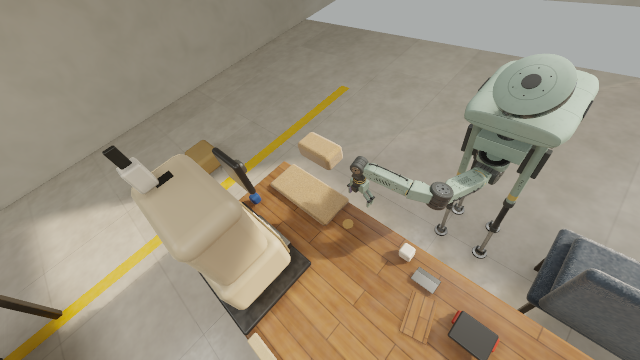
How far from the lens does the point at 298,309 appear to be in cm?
124.0

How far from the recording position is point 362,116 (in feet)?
10.532

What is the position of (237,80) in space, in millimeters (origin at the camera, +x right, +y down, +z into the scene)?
(-1363, -1644, 4399)

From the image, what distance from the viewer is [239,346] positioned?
1908 millimetres

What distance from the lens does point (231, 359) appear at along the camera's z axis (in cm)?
186.7

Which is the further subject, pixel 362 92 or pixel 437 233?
pixel 362 92

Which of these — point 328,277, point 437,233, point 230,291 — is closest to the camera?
point 230,291

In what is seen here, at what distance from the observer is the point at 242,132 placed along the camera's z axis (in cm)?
348.5

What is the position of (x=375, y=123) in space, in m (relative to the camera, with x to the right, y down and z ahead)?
(0.644, -0.655, 3.087)

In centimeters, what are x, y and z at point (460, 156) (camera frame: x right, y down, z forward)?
(135.1, -22.6, 256.0)

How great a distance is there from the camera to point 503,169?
1.181 m

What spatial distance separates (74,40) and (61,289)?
287.9 centimetres

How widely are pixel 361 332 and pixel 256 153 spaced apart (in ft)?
8.009

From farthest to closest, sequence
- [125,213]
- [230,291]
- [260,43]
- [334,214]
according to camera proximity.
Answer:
1. [260,43]
2. [125,213]
3. [334,214]
4. [230,291]

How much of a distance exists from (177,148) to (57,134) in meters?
1.579

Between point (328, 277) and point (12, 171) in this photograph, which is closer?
point (328, 277)

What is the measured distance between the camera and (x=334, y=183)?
2658mm

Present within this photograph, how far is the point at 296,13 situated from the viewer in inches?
206.21

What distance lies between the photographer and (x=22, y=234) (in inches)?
121.95

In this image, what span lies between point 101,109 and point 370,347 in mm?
4521

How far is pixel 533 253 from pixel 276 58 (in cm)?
441.6

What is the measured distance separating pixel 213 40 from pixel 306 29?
1.779 metres

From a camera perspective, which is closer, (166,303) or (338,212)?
(338,212)
